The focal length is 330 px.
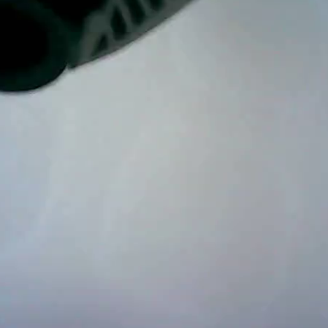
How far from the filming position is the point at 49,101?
214 mm

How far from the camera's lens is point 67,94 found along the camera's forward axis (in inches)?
8.36

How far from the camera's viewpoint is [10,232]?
247mm

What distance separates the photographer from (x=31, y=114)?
0.217m

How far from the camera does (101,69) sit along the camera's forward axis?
20.7cm

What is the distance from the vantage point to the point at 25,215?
24.2 cm
